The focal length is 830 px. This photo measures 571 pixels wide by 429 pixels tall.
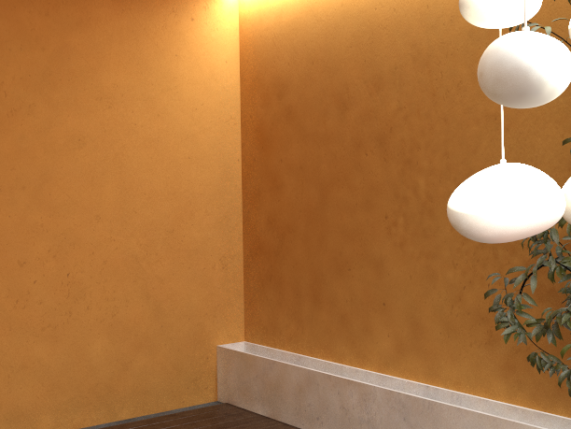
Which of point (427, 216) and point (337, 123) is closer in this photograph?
point (427, 216)

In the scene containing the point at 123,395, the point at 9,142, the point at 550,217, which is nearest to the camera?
the point at 550,217

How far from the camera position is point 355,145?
519 cm

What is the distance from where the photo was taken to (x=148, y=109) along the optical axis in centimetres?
567

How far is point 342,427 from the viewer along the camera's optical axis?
5.00m

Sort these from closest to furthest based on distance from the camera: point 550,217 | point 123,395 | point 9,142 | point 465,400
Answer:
point 550,217
point 465,400
point 9,142
point 123,395

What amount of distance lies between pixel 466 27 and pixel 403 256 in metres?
1.36

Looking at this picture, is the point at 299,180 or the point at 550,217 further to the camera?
the point at 299,180

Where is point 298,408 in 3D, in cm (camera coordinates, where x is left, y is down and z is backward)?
(-8, 123, -533)

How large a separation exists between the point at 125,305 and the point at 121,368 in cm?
42

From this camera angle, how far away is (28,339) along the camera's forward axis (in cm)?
517

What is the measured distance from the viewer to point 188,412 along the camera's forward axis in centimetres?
571

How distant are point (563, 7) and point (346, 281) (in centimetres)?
215

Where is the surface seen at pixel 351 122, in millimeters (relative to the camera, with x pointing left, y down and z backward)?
(-414, -578, -5214)

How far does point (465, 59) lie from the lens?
449 centimetres

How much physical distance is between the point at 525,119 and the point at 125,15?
9.19ft

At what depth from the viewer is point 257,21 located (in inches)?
234

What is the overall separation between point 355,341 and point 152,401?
1518 mm

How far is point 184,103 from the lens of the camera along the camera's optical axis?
5844 mm

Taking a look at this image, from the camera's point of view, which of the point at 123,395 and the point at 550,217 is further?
the point at 123,395

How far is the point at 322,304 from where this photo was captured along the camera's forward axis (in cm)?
549

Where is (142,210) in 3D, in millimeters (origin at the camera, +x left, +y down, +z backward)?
(983, -26, -5653)

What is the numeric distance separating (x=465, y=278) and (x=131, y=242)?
228cm
